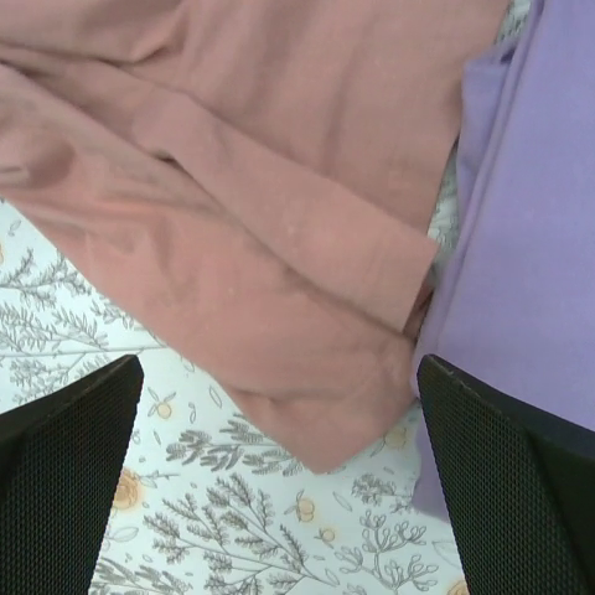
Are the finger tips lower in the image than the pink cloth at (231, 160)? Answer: Yes.
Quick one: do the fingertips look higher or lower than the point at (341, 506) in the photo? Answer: Higher.
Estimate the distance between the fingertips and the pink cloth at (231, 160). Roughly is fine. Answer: 13 cm.
